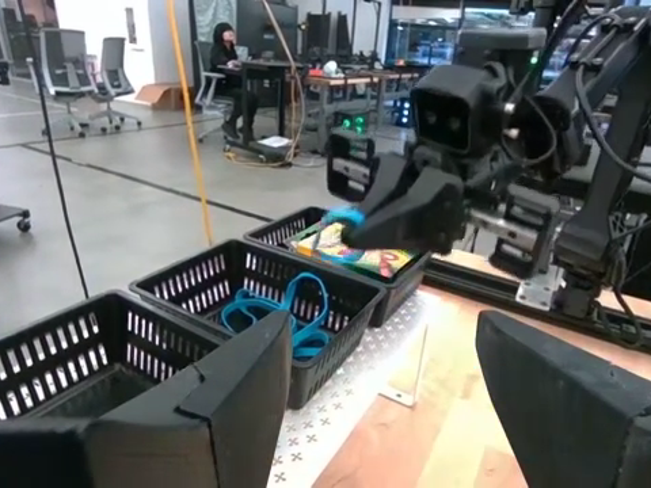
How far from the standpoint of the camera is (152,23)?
5698 mm

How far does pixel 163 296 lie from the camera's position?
337mm

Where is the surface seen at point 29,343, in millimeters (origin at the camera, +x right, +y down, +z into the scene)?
(-174, 59, 265)

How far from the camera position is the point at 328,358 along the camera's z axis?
11.34 inches

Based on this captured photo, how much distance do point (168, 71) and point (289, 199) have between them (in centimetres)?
370.6

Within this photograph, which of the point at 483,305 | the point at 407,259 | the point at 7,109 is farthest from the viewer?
the point at 7,109

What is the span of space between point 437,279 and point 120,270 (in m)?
2.085

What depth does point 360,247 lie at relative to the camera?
0.893 feet

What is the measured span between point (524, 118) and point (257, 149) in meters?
4.221

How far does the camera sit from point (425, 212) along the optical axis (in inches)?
11.04

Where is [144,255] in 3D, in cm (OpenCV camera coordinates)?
(-102.4, 6.6, 253.8)

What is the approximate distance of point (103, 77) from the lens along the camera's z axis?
16.726 feet

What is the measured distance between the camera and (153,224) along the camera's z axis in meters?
2.931

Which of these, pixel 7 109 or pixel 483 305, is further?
pixel 7 109

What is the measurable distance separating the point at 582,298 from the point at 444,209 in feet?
1.492

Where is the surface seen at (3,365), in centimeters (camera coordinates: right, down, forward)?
(-18.2, 6.9, 25.5)

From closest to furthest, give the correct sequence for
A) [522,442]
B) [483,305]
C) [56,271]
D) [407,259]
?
[522,442] → [407,259] → [483,305] → [56,271]

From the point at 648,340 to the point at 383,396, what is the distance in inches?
15.49

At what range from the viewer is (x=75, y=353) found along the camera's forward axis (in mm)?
288

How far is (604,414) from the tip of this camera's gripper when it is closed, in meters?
0.054

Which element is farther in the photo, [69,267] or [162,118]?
[162,118]

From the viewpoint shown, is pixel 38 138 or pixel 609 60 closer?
pixel 609 60

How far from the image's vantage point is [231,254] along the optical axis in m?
0.390

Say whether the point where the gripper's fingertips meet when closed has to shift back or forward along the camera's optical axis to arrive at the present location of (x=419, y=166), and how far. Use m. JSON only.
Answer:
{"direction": "forward", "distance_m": 0.198}

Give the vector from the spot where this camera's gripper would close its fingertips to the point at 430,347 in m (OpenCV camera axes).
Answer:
(0.125, 0.118, 0.468)

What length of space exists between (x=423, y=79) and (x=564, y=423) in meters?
0.263

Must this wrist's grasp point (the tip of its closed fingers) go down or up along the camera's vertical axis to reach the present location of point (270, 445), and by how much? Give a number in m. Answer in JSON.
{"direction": "down", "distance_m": 0.020}
